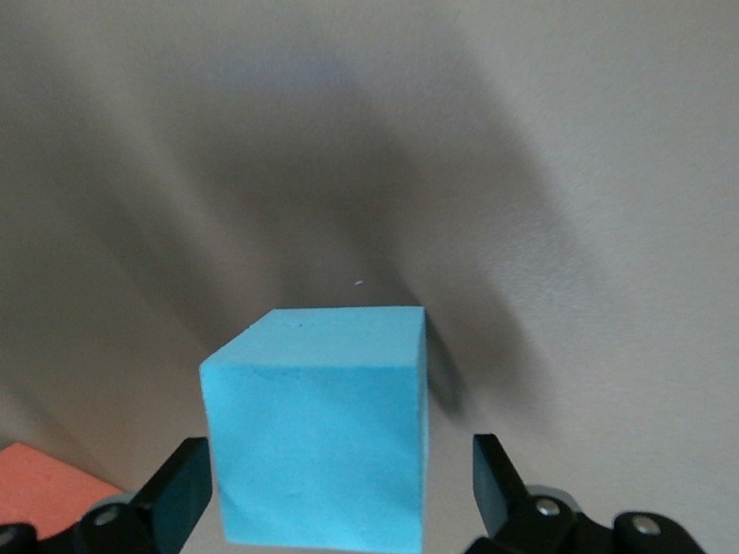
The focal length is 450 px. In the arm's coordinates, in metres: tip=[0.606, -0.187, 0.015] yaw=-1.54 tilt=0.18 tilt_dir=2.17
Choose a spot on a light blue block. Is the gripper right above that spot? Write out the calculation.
Light blue block: pixel (314, 395)
Where the gripper would land: (342, 441)
Gap right in the image ≈ 0.002 m
Gap up in the image ≈ 0.040 m
Image right, in the arm's axes = (cos(yaw), sin(yaw)) = (cos(-1.54), sin(-1.54)) = (0.031, -1.000)
Image up, in the arm's axes = (-sin(yaw), cos(yaw)) = (1.000, 0.031)
Move = gap right × image right + gap up × image up = 0.002 × (0.031, -1.000) + 0.040 × (1.000, 0.031) = (0.040, -0.001) m
Goal = tip + move = (0.606, -0.187) + (0.040, -0.001) = (0.646, -0.188) m
Length of the move = √(0.040² + (-0.001)²) = 0.040 m
Lined up (within 0.02 m)? 0.040 ≥ 0.02, so no
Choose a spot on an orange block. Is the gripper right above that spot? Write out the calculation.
Orange block: pixel (47, 493)
Where the gripper would land: (342, 441)
Gap right in the image ≈ -0.136 m
Gap up in the image ≈ -0.040 m
Image right, in the arm's axes = (cos(yaw), sin(yaw)) = (cos(-1.54), sin(-1.54)) = (0.031, -1.000)
Image up, in the arm's axes = (-sin(yaw), cos(yaw)) = (1.000, 0.031)
Move = gap right × image right + gap up × image up = -0.136 × (0.031, -1.000) + (-0.040) × (1.000, 0.031) = (-0.044, 0.135) m
Goal = tip + move = (0.606, -0.187) + (-0.044, 0.135) = (0.562, -0.052) m
Length of the move = √((-0.044)² + 0.135²) = 0.142 m
Lined up (within 0.02 m)? 0.142 ≥ 0.02, so no
